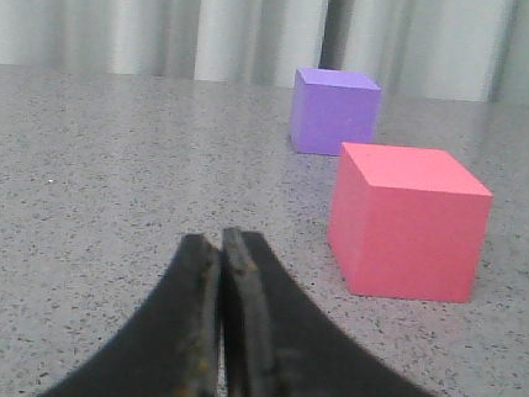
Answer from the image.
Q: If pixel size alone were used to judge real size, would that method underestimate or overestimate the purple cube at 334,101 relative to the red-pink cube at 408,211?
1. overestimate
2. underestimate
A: 2. underestimate
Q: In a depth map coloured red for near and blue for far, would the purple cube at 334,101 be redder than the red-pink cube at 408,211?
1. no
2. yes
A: 1. no
